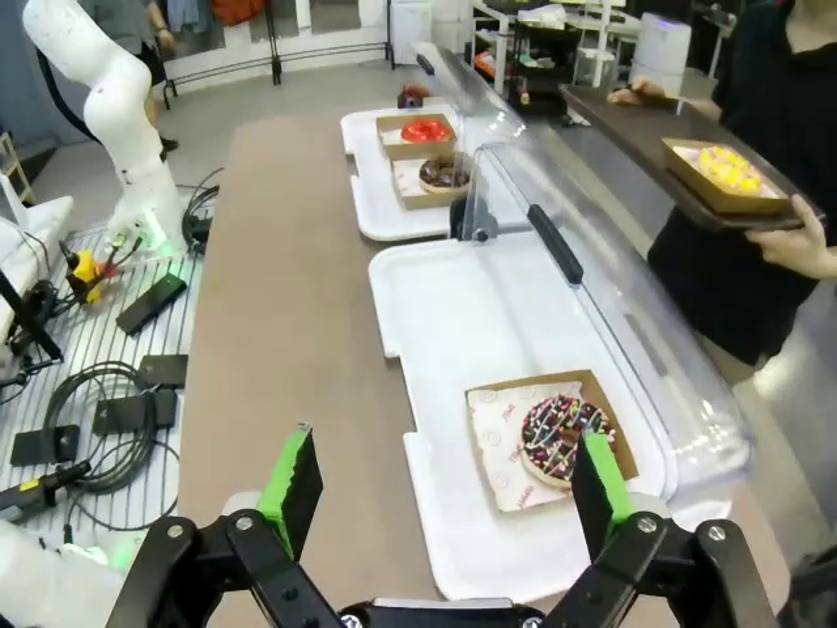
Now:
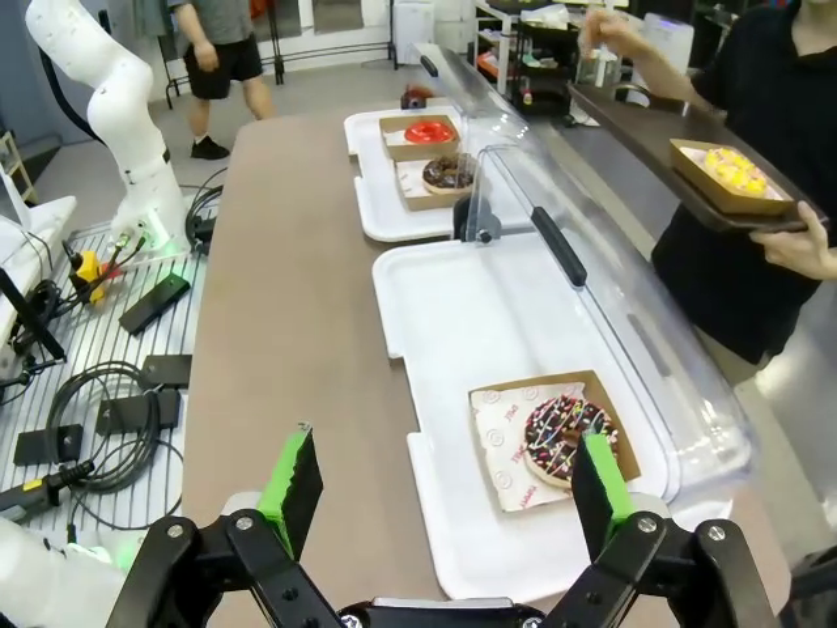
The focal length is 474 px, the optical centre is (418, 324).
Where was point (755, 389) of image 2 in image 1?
[753, 389]
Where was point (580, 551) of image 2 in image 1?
[579, 551]
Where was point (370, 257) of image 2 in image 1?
[367, 256]
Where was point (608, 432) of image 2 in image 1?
[606, 431]
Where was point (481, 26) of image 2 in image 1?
[479, 26]
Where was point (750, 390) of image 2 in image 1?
[748, 390]
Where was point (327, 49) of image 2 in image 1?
[325, 49]
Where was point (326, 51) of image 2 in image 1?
[324, 51]
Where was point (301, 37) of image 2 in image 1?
[298, 37]
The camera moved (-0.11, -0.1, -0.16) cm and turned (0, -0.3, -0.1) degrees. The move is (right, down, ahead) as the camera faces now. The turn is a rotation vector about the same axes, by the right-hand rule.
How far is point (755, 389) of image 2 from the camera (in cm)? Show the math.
Same point in image 1: (753, 389)
Lens distortion: too large to triangulate
Depth by eye ≈ 148.4 cm
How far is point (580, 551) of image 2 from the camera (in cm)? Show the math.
Same point in image 1: (579, 551)
Lens distortion: too large to triangulate
Depth by eye ≈ 37.1 cm
